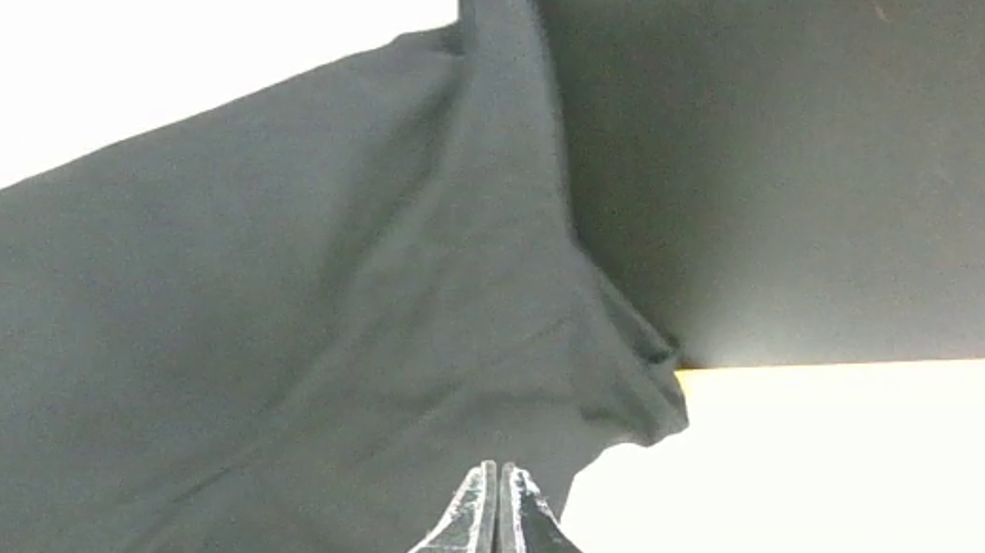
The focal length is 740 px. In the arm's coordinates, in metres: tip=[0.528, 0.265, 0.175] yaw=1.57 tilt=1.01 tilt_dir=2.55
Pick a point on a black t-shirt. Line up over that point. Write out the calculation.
Black t-shirt: at (218, 355)
Going straight down, the gripper lands at: (224, 419)
Offset right in the picture ≈ -0.001 m
Offset up in the picture ≈ 0.023 m
Picture right, in the arm's axes = (cos(yaw), sin(yaw)) = (cos(1.57), sin(1.57)) = (0.001, 1.000)
Picture up, in the arm's axes = (-sin(yaw), cos(yaw)) = (-1.000, 0.001)
Move = offset right * picture right + offset up * picture up = -0.001 * (0.001, 1.000) + 0.023 * (-1.000, 0.001) = (-0.023, -0.001) m
New position = tip + move = (0.528, 0.265) + (-0.023, -0.001) = (0.505, 0.264) m
Distance to move = sqrt((-0.023)^2 + (-0.001)^2) = 0.023 m
Lined up already (within 0.02 m)? 0.023 >= 0.02, so no
